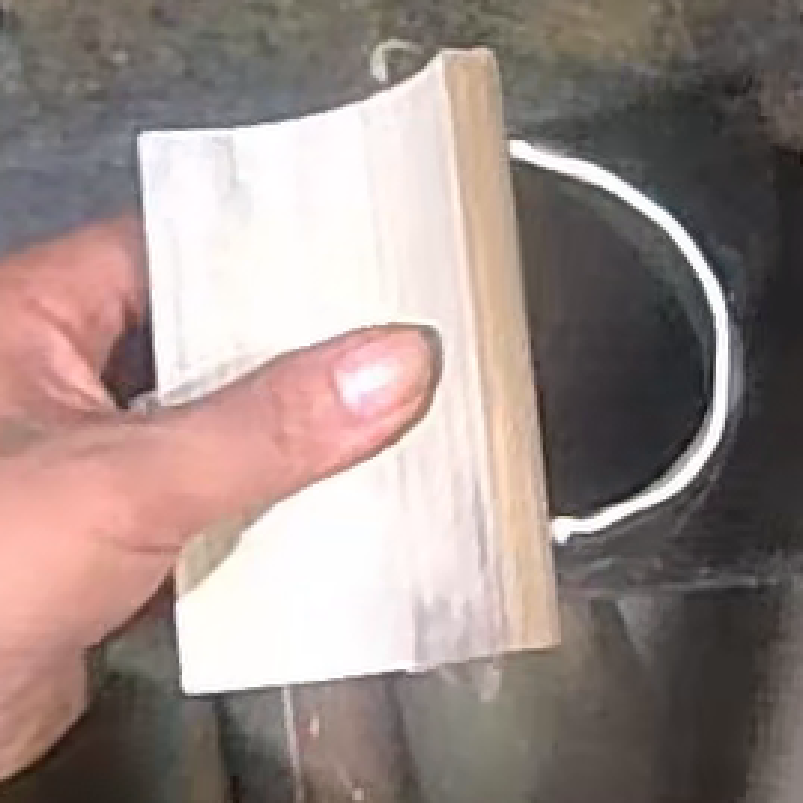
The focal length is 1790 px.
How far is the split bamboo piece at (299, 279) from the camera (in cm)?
34.5
